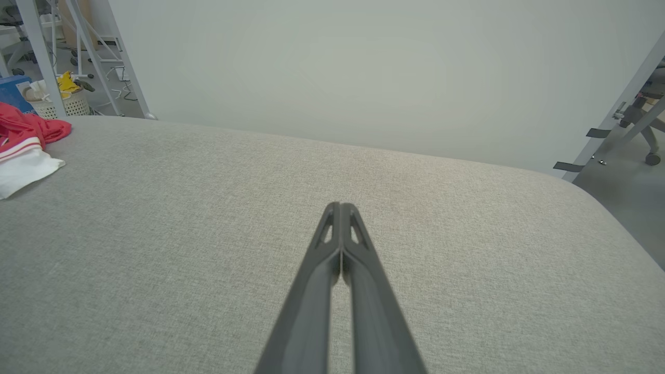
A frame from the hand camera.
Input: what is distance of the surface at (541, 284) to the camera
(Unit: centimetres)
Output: Somewhere near 24.7 cm.
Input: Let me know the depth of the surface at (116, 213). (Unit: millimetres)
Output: Maybe 284 mm.
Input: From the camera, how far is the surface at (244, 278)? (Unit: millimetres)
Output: I'd estimate 233 mm.
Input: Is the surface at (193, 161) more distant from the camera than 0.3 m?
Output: Yep.
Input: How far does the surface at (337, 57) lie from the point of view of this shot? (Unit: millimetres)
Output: It's roughly 565 mm from the lens.
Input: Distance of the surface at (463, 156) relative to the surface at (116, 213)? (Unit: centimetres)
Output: That's roughly 68.9 cm.
